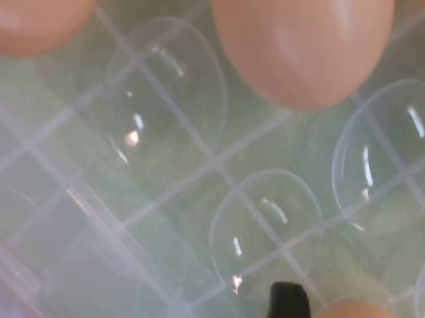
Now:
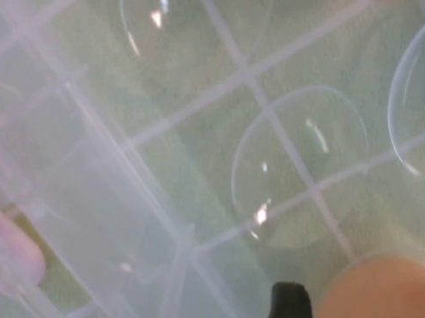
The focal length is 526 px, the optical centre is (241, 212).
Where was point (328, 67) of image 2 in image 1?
[281, 150]
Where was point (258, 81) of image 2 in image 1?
[225, 166]
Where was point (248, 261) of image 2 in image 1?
[234, 312]
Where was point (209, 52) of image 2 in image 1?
[182, 147]
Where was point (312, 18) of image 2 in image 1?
[263, 114]
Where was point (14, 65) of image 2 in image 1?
[23, 170]
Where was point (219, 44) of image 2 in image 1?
[189, 140]
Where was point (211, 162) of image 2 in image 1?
[193, 233]
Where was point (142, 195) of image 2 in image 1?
[138, 265]
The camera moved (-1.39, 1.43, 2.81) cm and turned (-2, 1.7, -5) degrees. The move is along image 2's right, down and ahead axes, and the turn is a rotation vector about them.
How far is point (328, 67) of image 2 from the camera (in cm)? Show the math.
Match in image 1: (281, 150)
Lens distortion: small
Without the rotation = (281, 150) rotated by (2, -1.7, 5) degrees = (272, 135)
Disparity in y = 135 - 67 = 68 px
Pixels from centre = 135 - 212 = -77 px
Depth = (focal length × move down - pixels from centre × move ahead) / disparity = (526 × 1.43 - (-77) × 2.81) / 68 = (752.18 - (-216.37)) / 68 = 968.55 / 68 = 14.2 cm
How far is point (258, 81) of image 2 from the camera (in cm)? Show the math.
Match in image 1: (225, 166)
Lens distortion: small
Without the rotation = (225, 166) rotated by (2, -1.7, 5) degrees = (214, 145)
Disparity in y = 145 - 81 = 64 px
Pixels from centre = 145 - 212 = -67 px
Depth = (focal length × move down - pixels from centre × move ahead) / disparity = (526 × 1.43 - (-67) × 2.81) / 64 = (752.18 - (-188.27)) / 64 = 940.45 / 64 = 14.7 cm
